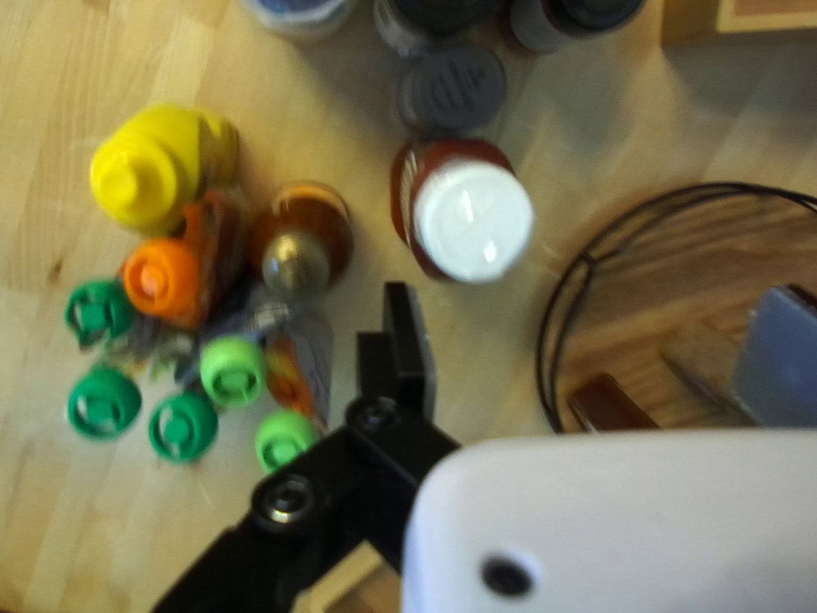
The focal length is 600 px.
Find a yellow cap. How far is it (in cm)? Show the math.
Position in the image: (135, 177)
Opposite edges: (111, 216), (166, 151)
Span in pixels = √((166 − 111)² + (216 − 151)²) = 85 px
Real span ≈ 3.9 cm
Depth = focal length × real span ÷ span in pixels = 600 × 3.9 ÷ 85 = 27.5 cm
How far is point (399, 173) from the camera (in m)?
0.359
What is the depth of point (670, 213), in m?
0.392
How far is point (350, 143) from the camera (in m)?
0.403
